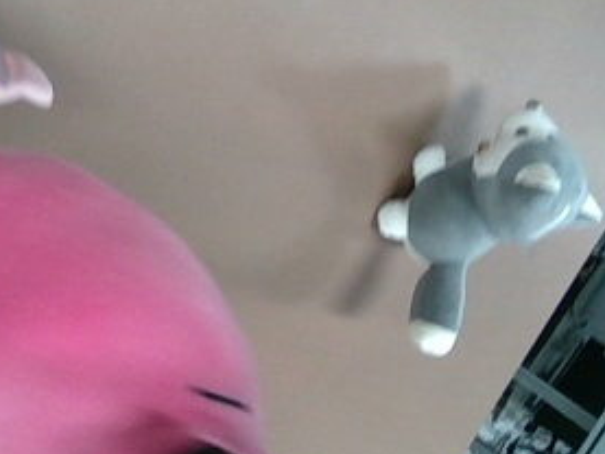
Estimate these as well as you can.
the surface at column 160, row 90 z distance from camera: 66 cm
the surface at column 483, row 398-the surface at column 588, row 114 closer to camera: the surface at column 588, row 114
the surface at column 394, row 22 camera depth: 79 cm
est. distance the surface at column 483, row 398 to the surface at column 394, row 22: 71 cm
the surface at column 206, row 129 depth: 70 cm
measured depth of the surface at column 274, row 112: 75 cm
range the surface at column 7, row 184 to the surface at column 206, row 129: 39 cm
